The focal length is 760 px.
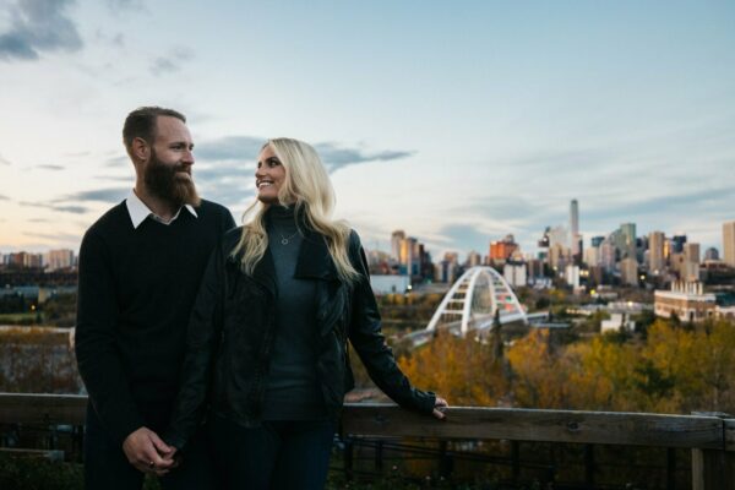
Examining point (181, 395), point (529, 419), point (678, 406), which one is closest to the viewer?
point (181, 395)

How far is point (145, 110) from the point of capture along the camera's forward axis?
2781 millimetres

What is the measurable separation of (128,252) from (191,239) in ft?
0.76

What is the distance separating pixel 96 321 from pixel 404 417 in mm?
1353

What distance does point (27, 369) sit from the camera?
57594 millimetres

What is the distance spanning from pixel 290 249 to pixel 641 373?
51.8m

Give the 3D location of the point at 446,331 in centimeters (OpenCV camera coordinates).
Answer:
(777, 850, 7444)

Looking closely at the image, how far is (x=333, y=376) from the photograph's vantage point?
2.63 meters

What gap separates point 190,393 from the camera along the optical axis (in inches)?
103

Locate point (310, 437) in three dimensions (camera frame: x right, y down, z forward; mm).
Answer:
(-200, 676, 2652)

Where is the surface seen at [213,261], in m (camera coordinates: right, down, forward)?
(-0.56, 0.06, 2.74)

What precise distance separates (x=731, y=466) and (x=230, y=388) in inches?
84.2

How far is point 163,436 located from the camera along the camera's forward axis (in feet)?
8.61

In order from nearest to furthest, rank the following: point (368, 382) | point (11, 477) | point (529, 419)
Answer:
point (529, 419), point (11, 477), point (368, 382)

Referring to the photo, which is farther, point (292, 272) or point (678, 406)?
point (678, 406)

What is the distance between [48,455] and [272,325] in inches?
125

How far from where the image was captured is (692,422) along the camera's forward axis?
3.20 m

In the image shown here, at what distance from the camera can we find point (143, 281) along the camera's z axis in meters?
2.69

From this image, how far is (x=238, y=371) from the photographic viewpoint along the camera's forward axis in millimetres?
2588

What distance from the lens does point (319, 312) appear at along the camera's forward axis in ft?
8.64

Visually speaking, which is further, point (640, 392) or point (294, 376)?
point (640, 392)

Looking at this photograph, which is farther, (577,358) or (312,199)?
(577,358)

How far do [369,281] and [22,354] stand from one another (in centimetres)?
6447
